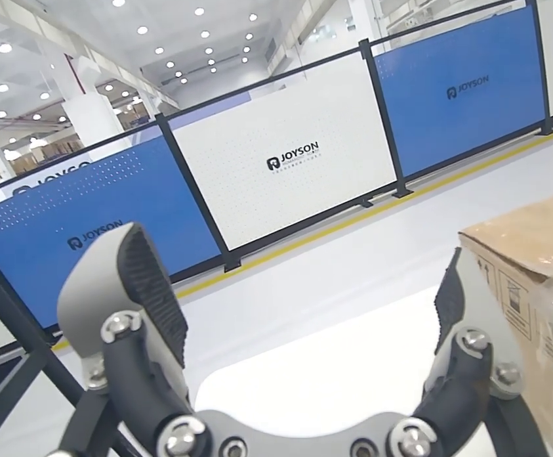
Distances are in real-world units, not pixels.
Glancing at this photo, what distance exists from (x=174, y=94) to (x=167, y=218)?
821.9 cm

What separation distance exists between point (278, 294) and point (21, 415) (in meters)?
1.441

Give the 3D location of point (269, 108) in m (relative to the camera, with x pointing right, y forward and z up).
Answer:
(-0.046, 2.108, 0.803)

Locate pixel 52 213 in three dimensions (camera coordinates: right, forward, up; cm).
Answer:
(-149.3, 212.5, 10.3)

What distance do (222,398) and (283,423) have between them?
0.106 meters

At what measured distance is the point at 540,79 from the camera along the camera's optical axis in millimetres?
2243

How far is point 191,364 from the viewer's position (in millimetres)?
1483

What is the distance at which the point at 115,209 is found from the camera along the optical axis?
216.5 cm

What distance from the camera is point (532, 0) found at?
207.0 centimetres

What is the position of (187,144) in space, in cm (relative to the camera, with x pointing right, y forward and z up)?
(-58.5, 211.4, 55.6)

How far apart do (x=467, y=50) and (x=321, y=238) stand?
5.647 ft

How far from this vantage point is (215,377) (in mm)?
469

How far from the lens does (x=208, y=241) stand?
7.544ft

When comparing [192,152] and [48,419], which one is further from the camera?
[192,152]

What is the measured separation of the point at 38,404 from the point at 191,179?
151.2cm

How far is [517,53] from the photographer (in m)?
2.176

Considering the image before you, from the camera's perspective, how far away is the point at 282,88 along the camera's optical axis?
208.7cm

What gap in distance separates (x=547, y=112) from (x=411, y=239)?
1832 mm

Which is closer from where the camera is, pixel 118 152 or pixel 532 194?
pixel 532 194

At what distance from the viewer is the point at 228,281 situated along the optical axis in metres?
2.200
